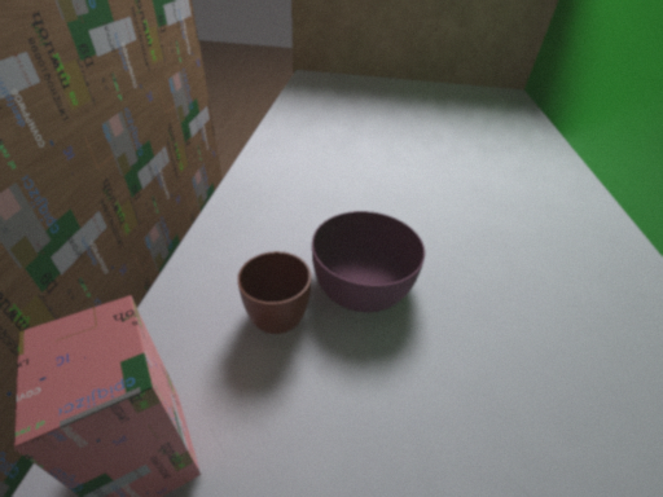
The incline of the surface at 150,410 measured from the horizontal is 90°.
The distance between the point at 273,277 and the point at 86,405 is 10.9 in.
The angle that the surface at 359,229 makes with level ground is 81°.
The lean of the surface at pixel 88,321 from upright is 90°.
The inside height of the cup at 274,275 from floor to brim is 2.3 in.
